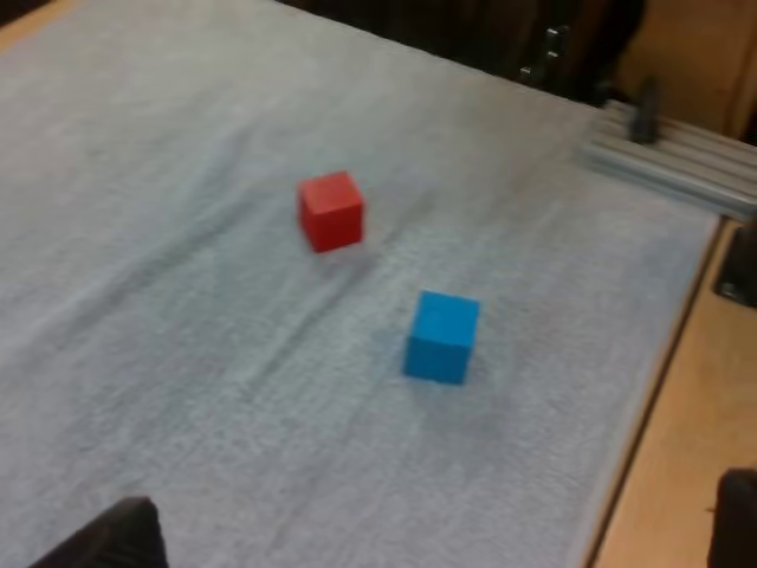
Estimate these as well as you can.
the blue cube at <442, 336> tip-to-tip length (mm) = 57
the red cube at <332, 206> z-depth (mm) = 544
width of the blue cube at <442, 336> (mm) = 40
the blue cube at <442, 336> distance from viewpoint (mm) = 459
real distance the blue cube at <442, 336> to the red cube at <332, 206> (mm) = 148
